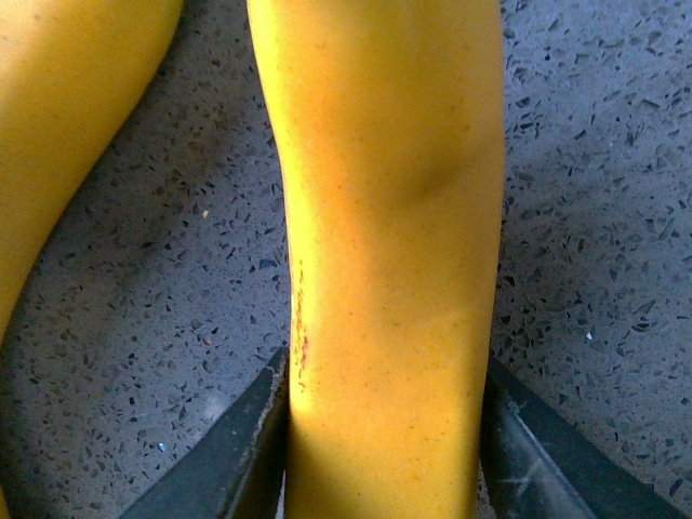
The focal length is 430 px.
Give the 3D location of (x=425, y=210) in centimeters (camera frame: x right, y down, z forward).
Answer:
(1.2, -0.8, 6.6)

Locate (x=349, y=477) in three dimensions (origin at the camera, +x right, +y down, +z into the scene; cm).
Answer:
(0.1, 3.6, 7.3)

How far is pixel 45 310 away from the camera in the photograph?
0.116 m

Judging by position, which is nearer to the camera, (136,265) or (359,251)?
(359,251)

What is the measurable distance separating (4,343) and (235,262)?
72mm

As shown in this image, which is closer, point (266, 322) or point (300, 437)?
point (300, 437)

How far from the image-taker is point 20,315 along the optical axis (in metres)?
0.118

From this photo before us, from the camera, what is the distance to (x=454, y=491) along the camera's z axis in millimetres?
73

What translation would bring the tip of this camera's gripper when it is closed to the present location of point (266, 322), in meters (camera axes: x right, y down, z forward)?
(-0.028, -0.008, 0.008)

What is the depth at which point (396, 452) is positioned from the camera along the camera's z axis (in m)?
0.072

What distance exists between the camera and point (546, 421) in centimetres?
7.2

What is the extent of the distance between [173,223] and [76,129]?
30 millimetres

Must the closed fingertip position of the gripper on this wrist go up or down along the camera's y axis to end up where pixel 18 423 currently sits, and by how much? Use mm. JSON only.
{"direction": "down", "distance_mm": 22}

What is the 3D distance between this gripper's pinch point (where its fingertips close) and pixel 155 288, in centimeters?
6.1

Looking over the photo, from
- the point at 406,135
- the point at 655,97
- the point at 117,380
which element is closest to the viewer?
the point at 406,135

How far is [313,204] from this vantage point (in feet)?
0.220

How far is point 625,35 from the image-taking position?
3.72 inches

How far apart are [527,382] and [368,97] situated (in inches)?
2.98

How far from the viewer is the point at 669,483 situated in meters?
0.097

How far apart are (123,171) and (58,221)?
0.023m

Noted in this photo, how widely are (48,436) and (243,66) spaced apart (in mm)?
113

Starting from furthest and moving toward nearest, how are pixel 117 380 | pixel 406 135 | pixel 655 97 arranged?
1. pixel 117 380
2. pixel 655 97
3. pixel 406 135

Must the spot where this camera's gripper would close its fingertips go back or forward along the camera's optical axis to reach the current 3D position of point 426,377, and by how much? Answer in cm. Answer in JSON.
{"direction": "back", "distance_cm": 3.0}

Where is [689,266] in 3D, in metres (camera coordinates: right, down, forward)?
(0.076, 0.000, 0.094)

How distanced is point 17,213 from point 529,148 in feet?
0.386

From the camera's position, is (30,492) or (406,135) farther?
(30,492)

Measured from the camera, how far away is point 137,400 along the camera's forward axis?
11.4cm
